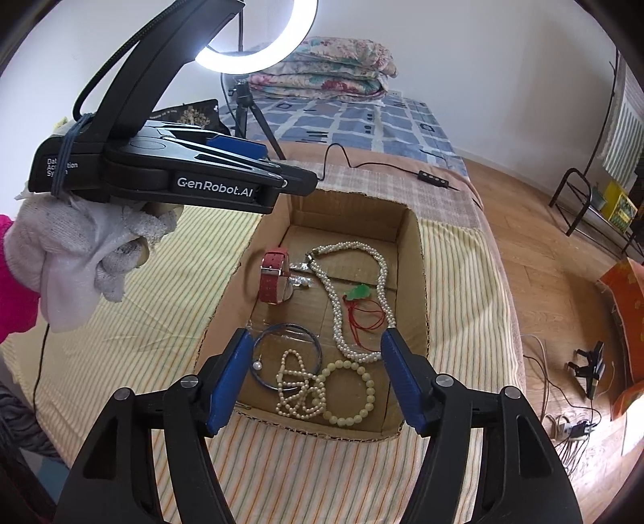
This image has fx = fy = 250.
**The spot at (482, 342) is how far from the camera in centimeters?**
23.9

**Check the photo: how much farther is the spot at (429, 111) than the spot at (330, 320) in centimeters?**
74.5

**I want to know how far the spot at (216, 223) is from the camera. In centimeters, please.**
35.4

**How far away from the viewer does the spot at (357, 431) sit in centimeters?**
17.2

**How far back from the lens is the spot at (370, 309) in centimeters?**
26.2

